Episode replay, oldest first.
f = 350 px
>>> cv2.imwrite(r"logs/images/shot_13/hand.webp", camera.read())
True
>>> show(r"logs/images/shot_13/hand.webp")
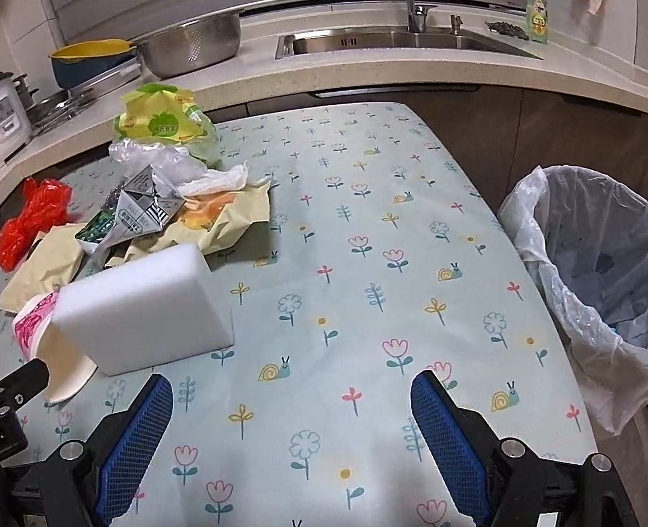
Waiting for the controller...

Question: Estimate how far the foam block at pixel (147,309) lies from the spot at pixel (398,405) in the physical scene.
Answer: About 14.8 centimeters

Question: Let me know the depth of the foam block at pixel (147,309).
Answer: About 17.4 centimeters

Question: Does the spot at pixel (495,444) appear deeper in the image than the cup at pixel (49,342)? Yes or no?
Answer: No

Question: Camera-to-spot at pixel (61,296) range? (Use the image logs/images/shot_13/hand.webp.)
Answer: About 16.8 centimeters

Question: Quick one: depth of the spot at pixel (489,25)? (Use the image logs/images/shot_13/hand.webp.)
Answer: About 83.9 centimeters

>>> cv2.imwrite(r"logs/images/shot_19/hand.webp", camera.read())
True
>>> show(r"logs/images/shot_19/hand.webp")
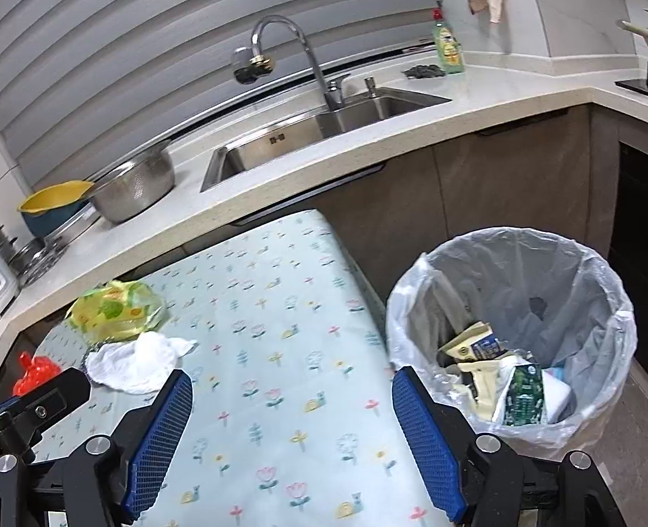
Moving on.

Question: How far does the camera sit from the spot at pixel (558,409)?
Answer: About 32.8 centimeters

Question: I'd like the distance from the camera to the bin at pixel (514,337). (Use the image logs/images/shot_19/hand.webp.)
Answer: About 44.8 centimeters

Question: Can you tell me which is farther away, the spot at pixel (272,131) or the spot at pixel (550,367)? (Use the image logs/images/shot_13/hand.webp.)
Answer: The spot at pixel (272,131)

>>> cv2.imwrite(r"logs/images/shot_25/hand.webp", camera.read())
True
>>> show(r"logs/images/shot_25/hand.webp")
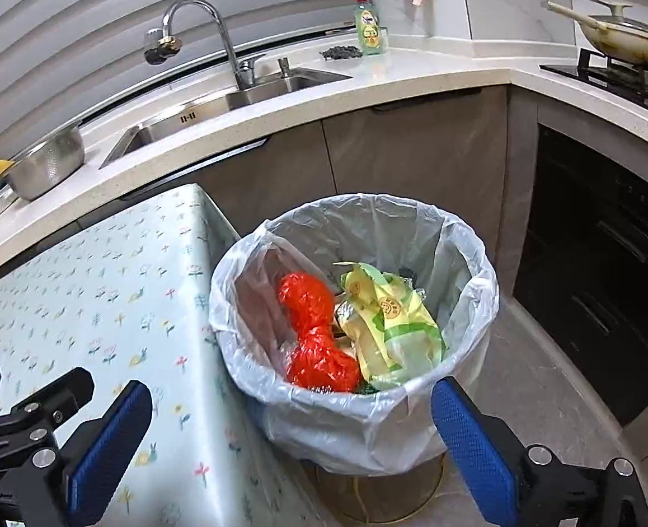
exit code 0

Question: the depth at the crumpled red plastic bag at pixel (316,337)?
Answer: About 35.3 centimeters

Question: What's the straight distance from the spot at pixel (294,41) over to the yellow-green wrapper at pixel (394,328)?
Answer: About 112.9 centimeters

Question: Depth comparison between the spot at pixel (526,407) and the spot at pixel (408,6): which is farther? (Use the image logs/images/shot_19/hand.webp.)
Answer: The spot at pixel (408,6)

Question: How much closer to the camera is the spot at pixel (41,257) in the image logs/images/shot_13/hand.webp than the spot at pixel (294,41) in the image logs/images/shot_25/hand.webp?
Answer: 75.8 centimeters

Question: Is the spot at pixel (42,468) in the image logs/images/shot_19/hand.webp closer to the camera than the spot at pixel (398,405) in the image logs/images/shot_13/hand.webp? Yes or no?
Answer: Yes

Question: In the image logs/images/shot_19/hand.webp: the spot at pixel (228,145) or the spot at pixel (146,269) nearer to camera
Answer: The spot at pixel (146,269)

